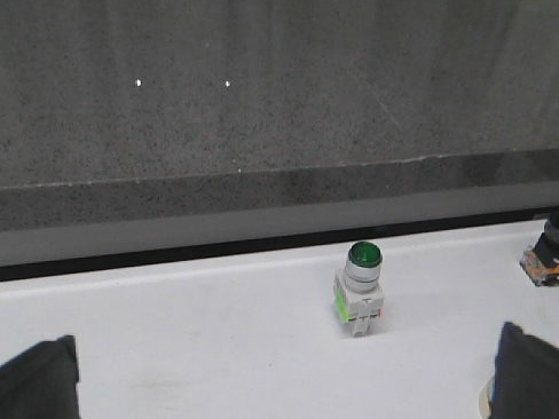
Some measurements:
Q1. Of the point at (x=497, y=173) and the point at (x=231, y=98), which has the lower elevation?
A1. The point at (x=497, y=173)

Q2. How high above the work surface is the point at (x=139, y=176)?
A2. 0.10 m

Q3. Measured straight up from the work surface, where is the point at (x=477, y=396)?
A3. 0.00 m

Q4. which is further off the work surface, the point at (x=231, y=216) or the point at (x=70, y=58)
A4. The point at (x=70, y=58)

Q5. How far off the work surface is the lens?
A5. 0.35 m

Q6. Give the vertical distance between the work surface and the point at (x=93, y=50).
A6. 0.09 m

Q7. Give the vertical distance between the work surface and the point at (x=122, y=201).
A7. 0.08 m

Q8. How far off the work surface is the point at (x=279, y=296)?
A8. 0.00 m

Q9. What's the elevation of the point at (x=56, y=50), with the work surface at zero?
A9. 0.09 m

